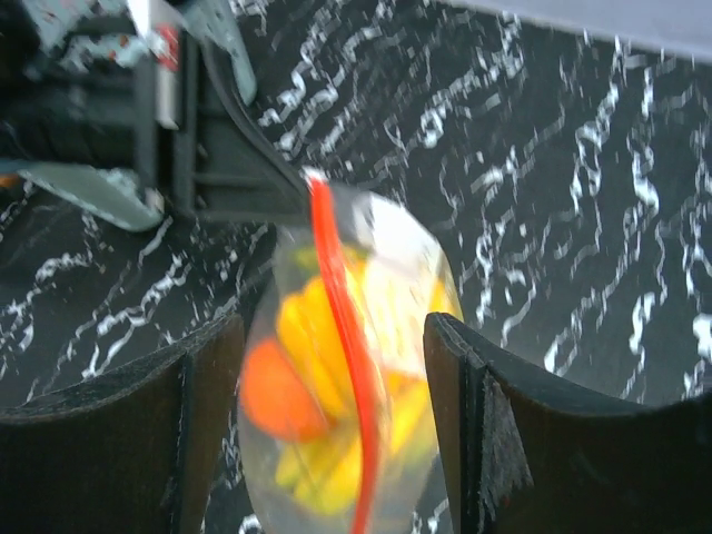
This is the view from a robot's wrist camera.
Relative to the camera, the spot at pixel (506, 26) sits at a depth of 50 centimeters.
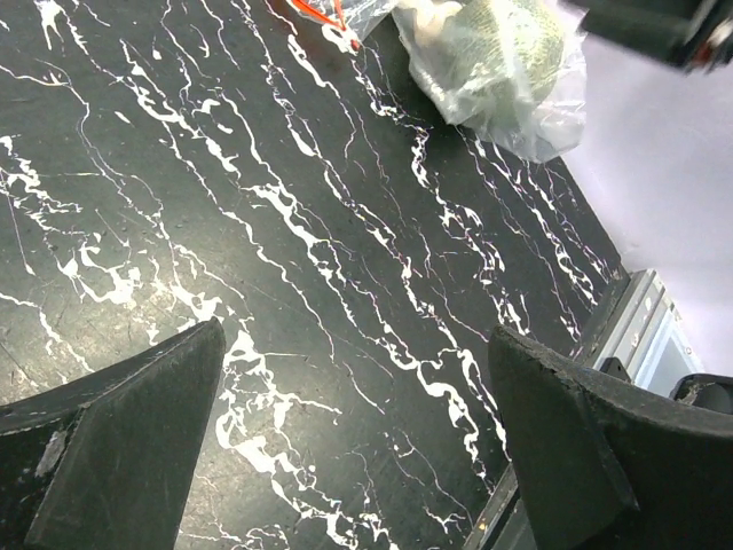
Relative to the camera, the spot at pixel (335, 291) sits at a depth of 35 centimeters.
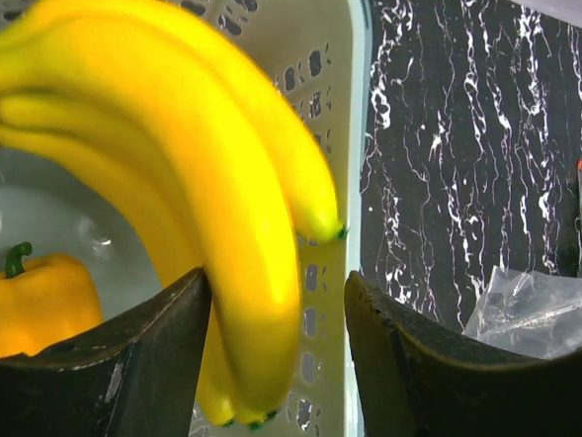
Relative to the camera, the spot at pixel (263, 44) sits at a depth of 22 centimeters.
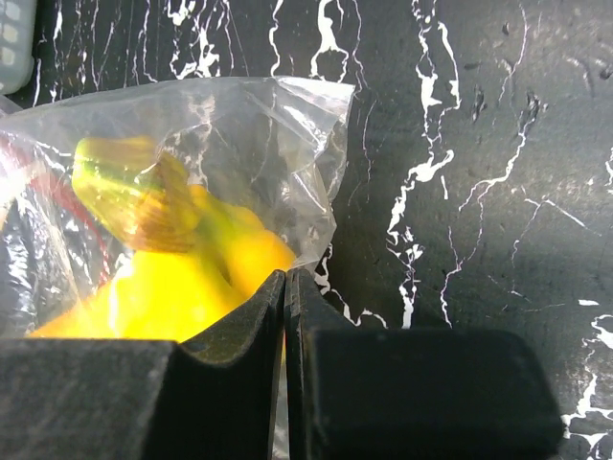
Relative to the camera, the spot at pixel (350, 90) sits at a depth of 20 centimeters.
